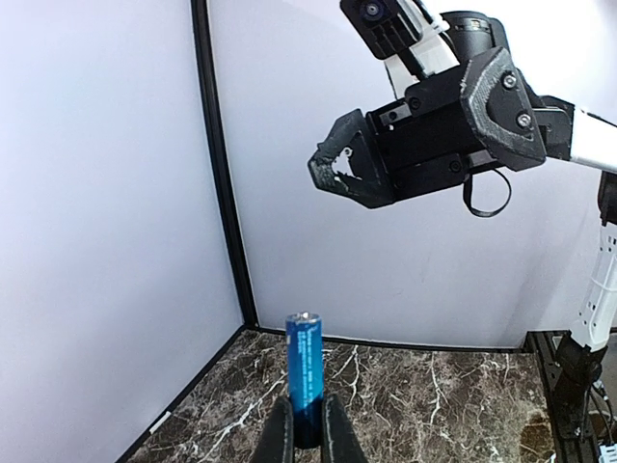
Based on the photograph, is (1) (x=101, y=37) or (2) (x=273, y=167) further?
(2) (x=273, y=167)

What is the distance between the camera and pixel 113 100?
49.0 cm

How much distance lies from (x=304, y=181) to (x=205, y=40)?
16.40 inches

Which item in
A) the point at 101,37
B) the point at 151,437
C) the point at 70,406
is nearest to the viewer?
the point at 70,406

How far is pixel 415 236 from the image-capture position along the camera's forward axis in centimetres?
67.1

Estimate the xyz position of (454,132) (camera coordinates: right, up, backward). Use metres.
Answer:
(0.096, 0.062, -0.185)

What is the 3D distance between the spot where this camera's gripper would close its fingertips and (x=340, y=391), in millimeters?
562

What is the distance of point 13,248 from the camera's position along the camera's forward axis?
1.099 feet

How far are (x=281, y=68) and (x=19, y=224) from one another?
0.575m

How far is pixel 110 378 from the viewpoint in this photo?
47.5 cm

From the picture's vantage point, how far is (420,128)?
19.8 centimetres

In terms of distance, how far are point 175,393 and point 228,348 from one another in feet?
0.586

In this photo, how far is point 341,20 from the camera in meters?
0.567

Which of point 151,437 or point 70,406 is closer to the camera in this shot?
point 70,406

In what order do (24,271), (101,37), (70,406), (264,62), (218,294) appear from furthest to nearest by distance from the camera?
1. (218,294)
2. (264,62)
3. (101,37)
4. (70,406)
5. (24,271)

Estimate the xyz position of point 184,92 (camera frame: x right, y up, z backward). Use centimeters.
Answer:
(-25.8, 31.3, -66.2)

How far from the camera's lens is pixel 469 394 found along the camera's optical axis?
1.679 feet

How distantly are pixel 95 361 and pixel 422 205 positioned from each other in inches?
26.71

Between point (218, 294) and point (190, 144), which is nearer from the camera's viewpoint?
point (190, 144)

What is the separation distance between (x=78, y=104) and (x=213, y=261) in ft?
1.551

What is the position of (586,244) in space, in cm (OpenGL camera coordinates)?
(61.2, -2.5, -52.2)

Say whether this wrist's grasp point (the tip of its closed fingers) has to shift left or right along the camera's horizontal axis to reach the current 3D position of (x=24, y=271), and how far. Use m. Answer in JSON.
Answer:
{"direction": "left", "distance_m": 0.391}

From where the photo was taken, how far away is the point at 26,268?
13.96 inches

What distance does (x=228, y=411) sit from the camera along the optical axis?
567 mm

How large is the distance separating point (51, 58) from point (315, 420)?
57.6 cm

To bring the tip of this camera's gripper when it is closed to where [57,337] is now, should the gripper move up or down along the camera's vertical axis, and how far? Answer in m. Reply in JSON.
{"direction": "down", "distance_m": 0.104}

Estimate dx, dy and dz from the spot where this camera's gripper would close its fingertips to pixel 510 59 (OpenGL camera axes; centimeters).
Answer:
(10.8, 14.5, -4.1)
